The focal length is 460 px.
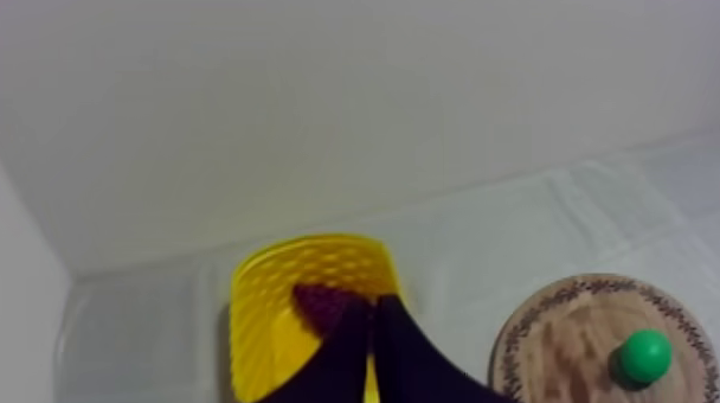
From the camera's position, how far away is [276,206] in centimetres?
68.7

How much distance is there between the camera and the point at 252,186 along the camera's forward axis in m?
0.658

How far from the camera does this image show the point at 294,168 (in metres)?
0.659

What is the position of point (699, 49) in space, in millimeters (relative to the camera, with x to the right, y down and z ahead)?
(669, -300, 683)

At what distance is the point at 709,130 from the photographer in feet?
2.587

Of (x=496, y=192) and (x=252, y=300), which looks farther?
(x=496, y=192)

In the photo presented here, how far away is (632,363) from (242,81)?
23.80 inches

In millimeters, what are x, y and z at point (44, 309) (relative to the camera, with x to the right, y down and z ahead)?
(-473, 163, 554)

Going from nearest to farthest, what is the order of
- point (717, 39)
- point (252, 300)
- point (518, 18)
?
point (252, 300), point (518, 18), point (717, 39)

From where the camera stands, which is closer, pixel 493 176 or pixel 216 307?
pixel 216 307

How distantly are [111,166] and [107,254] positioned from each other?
0.535 ft

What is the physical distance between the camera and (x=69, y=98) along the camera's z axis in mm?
517

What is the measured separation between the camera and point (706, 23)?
650 millimetres

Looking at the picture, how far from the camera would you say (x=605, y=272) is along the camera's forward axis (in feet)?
1.947

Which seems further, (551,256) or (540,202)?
(540,202)

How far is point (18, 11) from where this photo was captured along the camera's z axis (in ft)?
1.411

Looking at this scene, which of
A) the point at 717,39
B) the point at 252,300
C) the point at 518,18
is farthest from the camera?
the point at 717,39

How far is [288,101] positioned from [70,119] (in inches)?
12.22

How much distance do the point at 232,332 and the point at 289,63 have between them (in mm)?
339

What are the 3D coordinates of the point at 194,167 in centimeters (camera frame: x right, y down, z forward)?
(-23.3, -4.8, 61.8)

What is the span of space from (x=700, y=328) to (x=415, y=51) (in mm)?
556

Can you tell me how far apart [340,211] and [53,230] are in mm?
472

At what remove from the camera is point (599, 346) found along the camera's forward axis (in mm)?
506
